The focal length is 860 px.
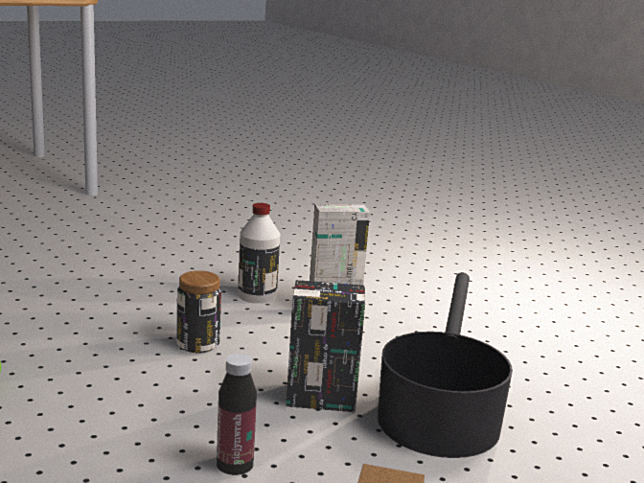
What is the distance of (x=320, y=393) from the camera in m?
1.158

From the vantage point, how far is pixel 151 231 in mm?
1792

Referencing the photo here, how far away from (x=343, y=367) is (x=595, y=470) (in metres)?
0.341

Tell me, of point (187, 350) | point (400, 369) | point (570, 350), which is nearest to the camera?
point (400, 369)

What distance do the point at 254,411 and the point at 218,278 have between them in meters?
0.329

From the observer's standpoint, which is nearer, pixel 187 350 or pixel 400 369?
pixel 400 369

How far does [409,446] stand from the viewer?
1089 millimetres

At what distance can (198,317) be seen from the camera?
127.0 cm

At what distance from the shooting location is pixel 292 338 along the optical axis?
1132mm

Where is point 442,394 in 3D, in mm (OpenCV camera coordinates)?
(147, 187, 1047)

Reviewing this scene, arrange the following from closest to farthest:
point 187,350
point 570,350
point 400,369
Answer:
point 400,369
point 187,350
point 570,350

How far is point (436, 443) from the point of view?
3.520ft

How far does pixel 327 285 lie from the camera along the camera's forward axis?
3.810 feet

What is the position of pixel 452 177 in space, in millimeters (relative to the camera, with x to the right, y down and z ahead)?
(360, -176, 2366)

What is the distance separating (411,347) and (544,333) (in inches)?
13.98

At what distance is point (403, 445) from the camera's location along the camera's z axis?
1.095m

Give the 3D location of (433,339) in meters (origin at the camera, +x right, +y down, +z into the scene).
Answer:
(0.157, 0.138, 1.205)

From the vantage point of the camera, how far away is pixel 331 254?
140.4 cm

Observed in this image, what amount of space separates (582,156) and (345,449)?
1.891 meters

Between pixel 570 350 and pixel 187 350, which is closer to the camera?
pixel 187 350

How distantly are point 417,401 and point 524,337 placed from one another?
0.426 m

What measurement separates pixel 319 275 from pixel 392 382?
1.180 ft

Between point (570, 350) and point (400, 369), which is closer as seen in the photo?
point (400, 369)
